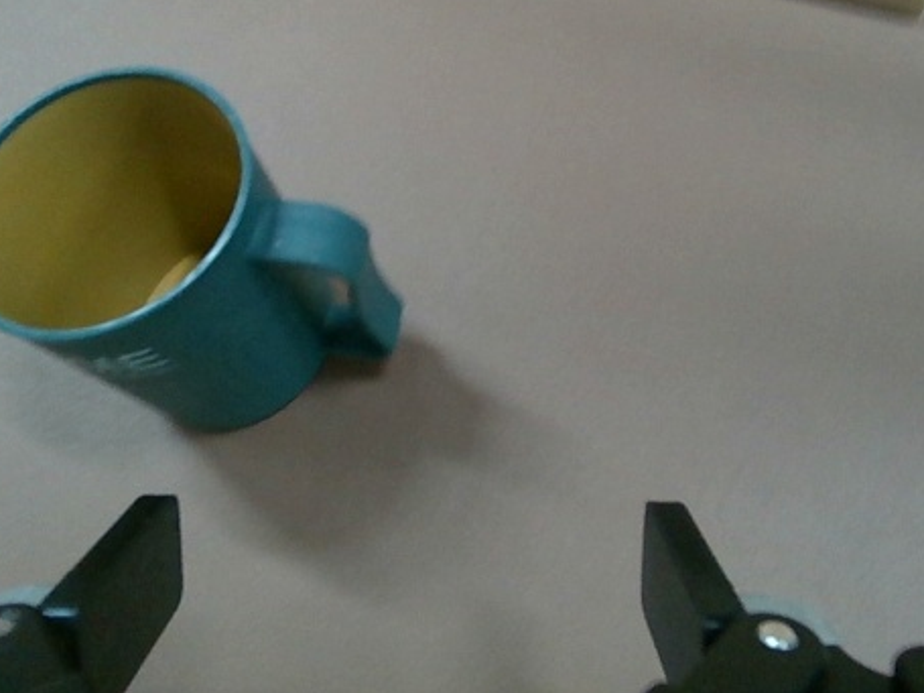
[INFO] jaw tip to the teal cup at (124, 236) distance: 15.7 cm.
